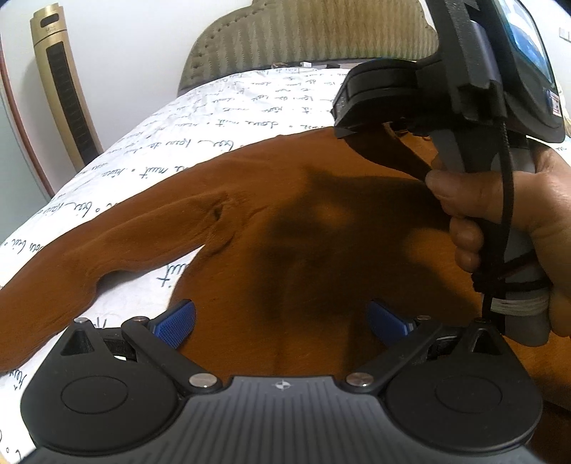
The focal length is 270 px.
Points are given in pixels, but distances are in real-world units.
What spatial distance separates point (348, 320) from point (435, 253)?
93 mm

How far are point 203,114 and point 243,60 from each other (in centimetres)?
80.4

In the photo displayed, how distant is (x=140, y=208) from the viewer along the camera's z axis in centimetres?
23.2

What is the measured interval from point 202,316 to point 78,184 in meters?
0.325

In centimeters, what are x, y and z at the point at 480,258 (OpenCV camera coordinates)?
(10.5, 1.1, 11.2)

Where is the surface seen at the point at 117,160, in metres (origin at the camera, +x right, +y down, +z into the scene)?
(-0.237, -0.111, 0.322)

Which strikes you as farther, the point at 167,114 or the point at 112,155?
the point at 167,114

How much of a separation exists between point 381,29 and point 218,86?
4.420 feet

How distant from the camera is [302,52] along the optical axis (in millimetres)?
1098

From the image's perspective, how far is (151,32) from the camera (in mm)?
744

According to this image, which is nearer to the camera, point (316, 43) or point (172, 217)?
point (172, 217)

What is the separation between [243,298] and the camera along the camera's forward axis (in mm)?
165

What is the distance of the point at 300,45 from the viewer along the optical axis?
1.067 metres

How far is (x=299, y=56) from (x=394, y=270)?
1.307m

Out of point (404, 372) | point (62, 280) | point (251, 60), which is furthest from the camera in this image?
point (251, 60)

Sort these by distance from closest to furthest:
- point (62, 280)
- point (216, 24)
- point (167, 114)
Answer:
point (62, 280)
point (167, 114)
point (216, 24)

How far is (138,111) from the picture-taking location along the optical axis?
93.0 cm

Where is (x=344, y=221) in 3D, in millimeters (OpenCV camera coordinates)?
(51, -13, 213)

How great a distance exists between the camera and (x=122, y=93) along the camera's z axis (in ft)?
2.755

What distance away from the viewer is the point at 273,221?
0.216m

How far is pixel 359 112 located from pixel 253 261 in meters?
0.120

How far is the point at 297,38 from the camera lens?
40.80 inches

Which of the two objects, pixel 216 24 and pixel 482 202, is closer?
pixel 482 202
